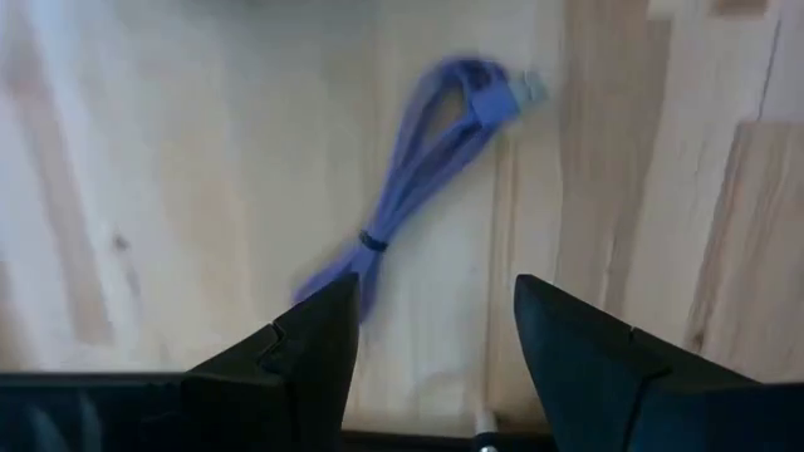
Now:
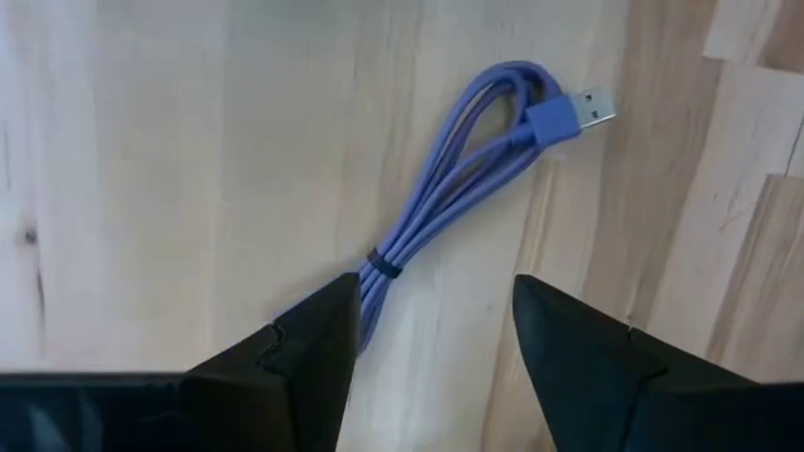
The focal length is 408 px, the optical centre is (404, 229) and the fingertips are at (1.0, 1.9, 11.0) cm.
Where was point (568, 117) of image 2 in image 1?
[508, 101]
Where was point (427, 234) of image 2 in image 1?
[404, 213]
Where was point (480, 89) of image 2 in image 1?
[430, 86]
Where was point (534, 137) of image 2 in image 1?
[479, 122]
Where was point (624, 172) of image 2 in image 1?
[583, 135]
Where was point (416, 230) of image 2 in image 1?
[394, 211]
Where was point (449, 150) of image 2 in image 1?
[411, 142]
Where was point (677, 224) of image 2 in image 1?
[645, 179]
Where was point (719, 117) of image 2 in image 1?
[675, 73]
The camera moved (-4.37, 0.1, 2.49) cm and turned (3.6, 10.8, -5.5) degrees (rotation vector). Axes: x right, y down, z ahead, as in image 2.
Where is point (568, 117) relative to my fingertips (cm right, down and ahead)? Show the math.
In image 1: (508, 101)
Lens distortion: small
Without the rotation = (508, 101) rotated by (-3.6, -10.8, 5.5) degrees = (438, 139)
Shift in x = 438 - 568 = -130 px
Pixels from centre = 438 - 404 = 34 px
Depth = (focal length * move right - pixels from centre * move ahead) / shift = (408 * (-4.37) - 34 * 2.49) / (-130) = (-1782.96 - 84.66) / (-130) = -1867.62 / (-130) = 14.4 cm
Right of the camera = (x - centre x) * depth / focal length = (568 - 404) * 14.4 / 408 = 5.8 cm
Down from the camera = (y - centre y) * depth / focal length = (117 - 229) * 14.4 / 408 = -4.0 cm
From the fingertips = (right, down, depth) - fingertips = (5.8, -4.0, 14.4) - (1.0, 1.9, 11.0) = (4.8, -5.9, 3.4) cm
Between the fingers? no
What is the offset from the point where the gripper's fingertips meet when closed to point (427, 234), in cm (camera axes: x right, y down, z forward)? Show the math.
In image 1: (404, 213)
Lens distortion: small
Without the rotation = (404, 213) rotated by (-3.6, -10.8, 5.5) degrees = (327, 235)
Shift in x = 327 - 427 = -100 px
Pixels from centre = 327 - 404 = -77 px
Depth = (focal length * move right - pixels from centre * move ahead) / shift = (408 * (-4.37) - (-77) * 2.49) / (-100) = (-1782.96 - (-191.73)) / (-100) = -1591.23 / (-100) = 15.9 cm
Right of the camera = (x - centre x) * depth / focal length = (427 - 404) * 15.9 / 408 = 0.9 cm
Down from the camera = (y - centre y) * depth / focal length = (234 - 229) * 15.9 / 408 = 0.2 cm
From the fingertips = (right, down, depth) - fingertips = (0.9, 0.2, 15.9) - (1.0, 1.9, 11.0) = (-0.1, -1.7, 4.9) cm
Between the fingers? no
